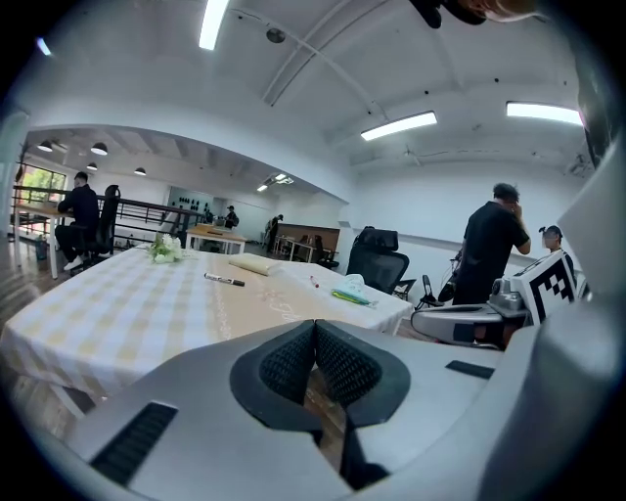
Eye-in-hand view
Roughly how far is point 278,379 from point 387,142 in the actual scene, in m? Roughly 3.85 metres.
point 387,142 vs point 333,248, which is further away Point 333,248.
distance camera point 281,231
[m] Roughly 5.98 metres.
How much further away from here is point 367,200 than point 278,379, in m? Roughly 3.62 metres.
Estimate the distance from the camera to point 259,283. [m] Roughly 0.54 metres.
If you measured straight from point 281,231 to point 352,184 with a ruler, what would you get, in m? Roughly 3.36 metres.
Report the depth value at point 352,184. [m] Roughly 3.95 metres.
Find the real distance, not the image one, between point 333,248 and point 259,283. [m] Roughly 3.91 metres.
